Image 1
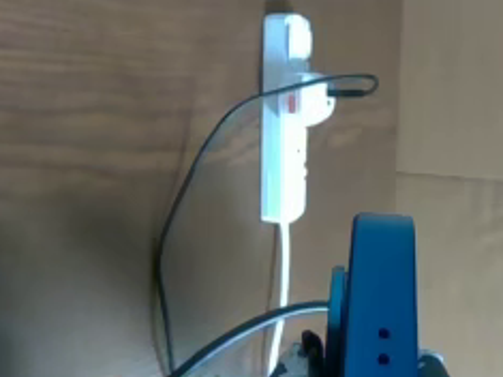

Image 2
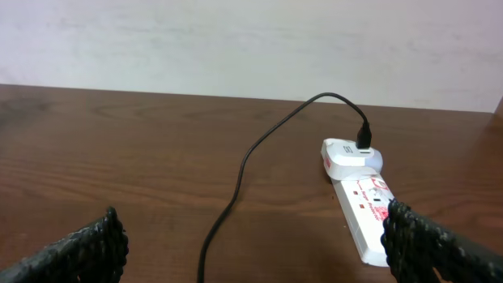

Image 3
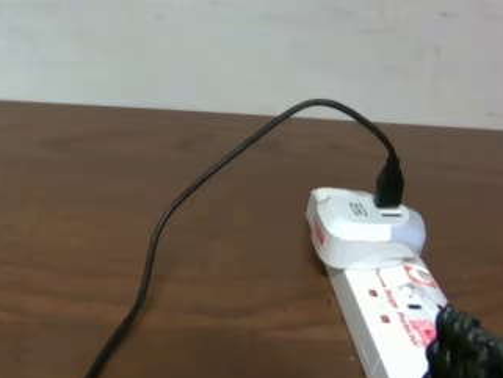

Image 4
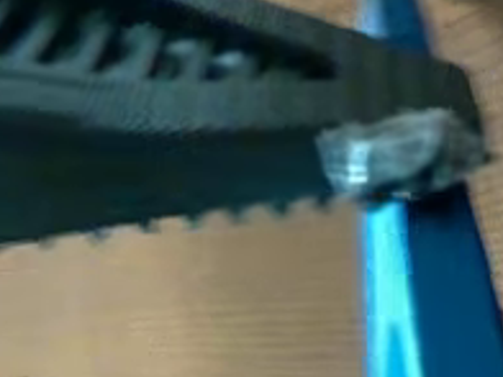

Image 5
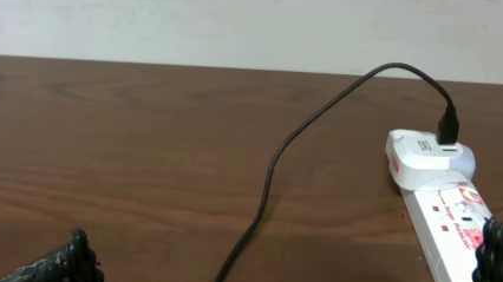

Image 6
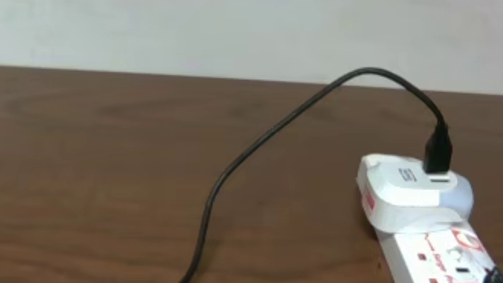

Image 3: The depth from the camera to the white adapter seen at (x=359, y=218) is 36 centimetres.
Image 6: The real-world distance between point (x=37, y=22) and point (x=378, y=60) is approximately 41 centimetres.
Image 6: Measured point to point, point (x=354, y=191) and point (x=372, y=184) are 8 centimetres apart.
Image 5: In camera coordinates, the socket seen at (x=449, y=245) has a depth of 28 centimetres.
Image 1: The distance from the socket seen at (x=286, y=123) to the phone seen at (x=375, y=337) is 60 centimetres.
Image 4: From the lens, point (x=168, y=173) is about 7 centimetres away.
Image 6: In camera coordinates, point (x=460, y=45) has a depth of 60 centimetres.
